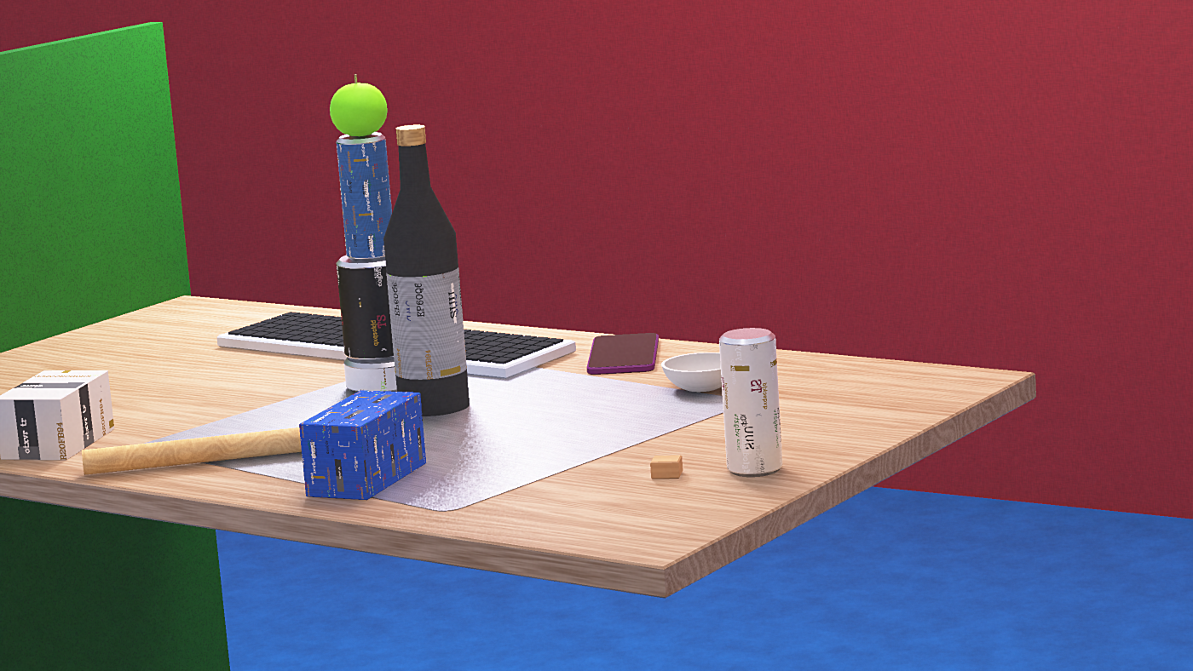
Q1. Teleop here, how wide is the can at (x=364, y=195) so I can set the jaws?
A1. 5 centimetres

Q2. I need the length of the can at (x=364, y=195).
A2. 13 centimetres

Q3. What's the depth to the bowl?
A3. 297 centimetres

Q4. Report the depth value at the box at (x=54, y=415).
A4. 290 centimetres

